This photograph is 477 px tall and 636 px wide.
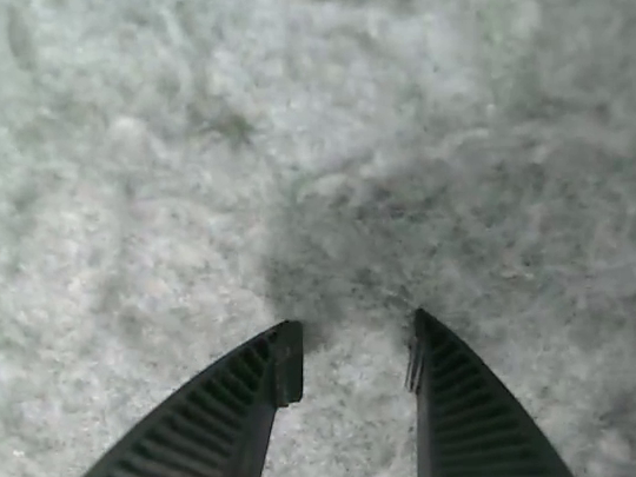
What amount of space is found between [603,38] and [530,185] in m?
0.034

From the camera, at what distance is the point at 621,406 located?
0.145m

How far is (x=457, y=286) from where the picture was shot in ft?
0.455

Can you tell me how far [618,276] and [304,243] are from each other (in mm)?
80

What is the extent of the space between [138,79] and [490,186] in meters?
0.087

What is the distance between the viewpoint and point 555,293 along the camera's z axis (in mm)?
135

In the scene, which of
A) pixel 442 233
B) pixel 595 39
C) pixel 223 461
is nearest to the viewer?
pixel 223 461

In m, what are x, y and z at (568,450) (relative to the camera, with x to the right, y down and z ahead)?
(0.074, 0.062, 0.152)

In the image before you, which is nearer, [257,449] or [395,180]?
[257,449]

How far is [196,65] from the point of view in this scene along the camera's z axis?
4.93 inches

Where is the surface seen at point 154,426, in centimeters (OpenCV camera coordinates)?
(-2.8, 3.3, 9.3)

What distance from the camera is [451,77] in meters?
0.119

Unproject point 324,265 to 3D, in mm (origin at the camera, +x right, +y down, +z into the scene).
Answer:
(2, 7, 142)

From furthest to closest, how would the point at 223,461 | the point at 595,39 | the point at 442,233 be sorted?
the point at 442,233
the point at 595,39
the point at 223,461

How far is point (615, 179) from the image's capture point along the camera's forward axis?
12.3 cm

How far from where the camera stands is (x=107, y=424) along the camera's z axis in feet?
0.560

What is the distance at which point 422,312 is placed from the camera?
0.140 metres

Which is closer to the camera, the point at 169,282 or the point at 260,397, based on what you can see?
the point at 260,397

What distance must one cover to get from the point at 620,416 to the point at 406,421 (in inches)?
2.36

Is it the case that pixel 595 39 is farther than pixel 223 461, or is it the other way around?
pixel 595 39

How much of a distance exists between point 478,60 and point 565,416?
0.102m

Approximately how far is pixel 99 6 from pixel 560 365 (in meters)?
0.146

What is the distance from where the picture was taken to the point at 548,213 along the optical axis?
128 mm
